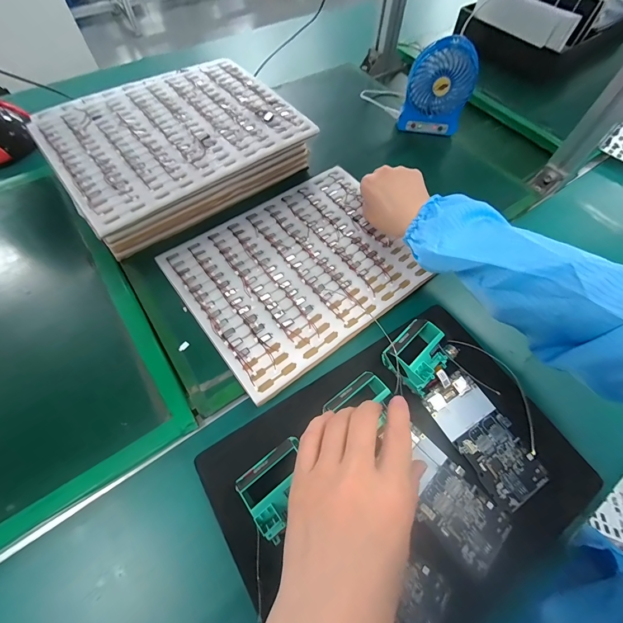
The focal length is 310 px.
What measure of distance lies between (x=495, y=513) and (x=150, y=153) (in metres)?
0.553

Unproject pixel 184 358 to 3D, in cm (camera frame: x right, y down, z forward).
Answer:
(-14.5, 5.3, 35.7)

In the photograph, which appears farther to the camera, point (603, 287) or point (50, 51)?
point (50, 51)

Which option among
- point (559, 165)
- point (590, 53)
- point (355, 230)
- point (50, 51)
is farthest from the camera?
point (50, 51)

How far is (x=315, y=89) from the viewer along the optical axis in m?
0.623

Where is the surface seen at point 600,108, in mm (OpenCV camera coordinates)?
(403, -283, 435)

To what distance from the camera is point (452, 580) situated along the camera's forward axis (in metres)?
0.273

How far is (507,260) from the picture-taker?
0.277 meters

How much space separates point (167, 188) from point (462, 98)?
0.479 metres

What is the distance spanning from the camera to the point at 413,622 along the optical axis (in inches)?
10.21

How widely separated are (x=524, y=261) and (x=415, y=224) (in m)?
0.113

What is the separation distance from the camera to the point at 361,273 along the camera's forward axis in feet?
1.359

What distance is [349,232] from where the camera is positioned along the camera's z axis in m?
0.444

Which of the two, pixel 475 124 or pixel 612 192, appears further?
pixel 475 124

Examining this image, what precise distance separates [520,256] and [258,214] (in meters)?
0.329

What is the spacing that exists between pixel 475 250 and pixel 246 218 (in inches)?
11.76

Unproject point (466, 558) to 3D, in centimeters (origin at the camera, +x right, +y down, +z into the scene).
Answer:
(14.0, 22.2, 28.1)

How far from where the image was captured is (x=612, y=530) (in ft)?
1.713

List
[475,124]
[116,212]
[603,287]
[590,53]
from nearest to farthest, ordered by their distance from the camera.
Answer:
[603,287] < [116,212] < [475,124] < [590,53]

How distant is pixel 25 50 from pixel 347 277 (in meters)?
1.089

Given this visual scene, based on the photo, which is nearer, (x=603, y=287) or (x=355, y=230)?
(x=603, y=287)

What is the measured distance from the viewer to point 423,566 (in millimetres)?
278

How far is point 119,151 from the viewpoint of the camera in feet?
1.282
